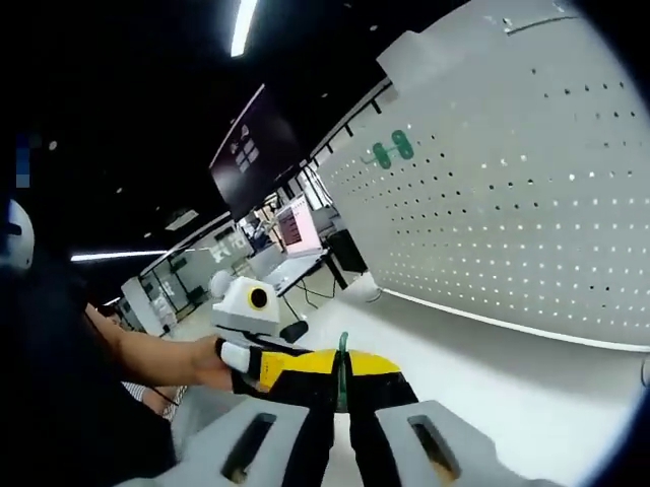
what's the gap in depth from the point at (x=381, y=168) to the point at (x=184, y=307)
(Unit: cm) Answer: 439.4 cm
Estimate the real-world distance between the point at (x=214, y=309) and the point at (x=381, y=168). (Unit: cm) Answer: 31.6 cm
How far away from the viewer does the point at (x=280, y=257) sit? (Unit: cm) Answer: 442.0 cm
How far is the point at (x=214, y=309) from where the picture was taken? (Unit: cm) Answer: 20.7 cm
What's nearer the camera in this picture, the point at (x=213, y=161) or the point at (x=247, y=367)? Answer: the point at (x=247, y=367)
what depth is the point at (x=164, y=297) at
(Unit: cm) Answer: 447.4 cm
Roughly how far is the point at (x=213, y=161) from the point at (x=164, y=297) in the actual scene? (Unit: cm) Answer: 588.7 cm
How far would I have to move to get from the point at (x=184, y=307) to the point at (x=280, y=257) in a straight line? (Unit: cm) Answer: 345.2 cm
